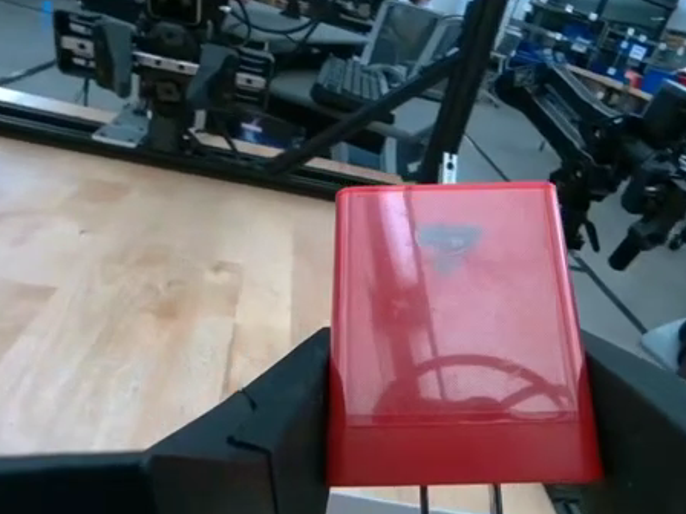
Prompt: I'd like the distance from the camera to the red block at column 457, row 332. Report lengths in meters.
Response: Approx. 0.086 m.

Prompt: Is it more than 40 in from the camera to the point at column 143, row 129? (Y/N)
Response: N.

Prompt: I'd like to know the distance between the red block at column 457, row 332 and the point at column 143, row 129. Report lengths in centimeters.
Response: Approx. 72.6 cm.

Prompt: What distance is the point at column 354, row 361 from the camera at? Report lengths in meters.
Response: Approx. 0.086 m.

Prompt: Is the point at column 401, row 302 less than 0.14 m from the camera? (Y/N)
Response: Y.

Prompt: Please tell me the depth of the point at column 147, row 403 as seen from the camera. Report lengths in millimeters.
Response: Approx. 343 mm.

